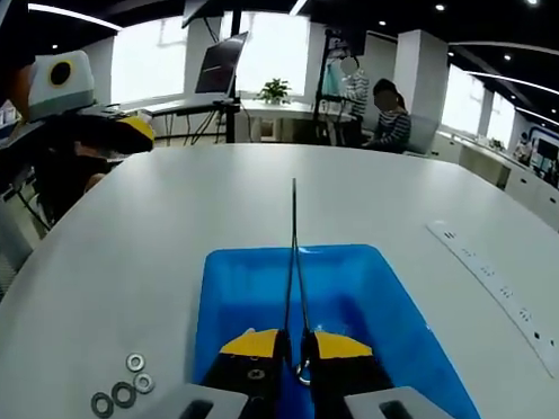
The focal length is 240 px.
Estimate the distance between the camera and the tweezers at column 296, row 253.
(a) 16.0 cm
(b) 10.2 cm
a
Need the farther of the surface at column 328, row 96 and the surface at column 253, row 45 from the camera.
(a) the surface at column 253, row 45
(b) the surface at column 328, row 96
a
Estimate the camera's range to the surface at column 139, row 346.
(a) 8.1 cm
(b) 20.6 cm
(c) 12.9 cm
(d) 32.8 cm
c
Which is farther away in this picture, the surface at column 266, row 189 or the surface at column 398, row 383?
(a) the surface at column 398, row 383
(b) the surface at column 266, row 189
b
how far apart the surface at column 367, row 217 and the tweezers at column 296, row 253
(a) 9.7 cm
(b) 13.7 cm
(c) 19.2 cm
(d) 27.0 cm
c
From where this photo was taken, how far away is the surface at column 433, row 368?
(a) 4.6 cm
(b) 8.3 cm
b
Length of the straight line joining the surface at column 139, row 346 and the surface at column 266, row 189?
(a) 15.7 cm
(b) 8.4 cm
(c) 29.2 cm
c
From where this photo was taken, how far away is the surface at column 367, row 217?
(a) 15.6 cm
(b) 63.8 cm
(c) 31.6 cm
c
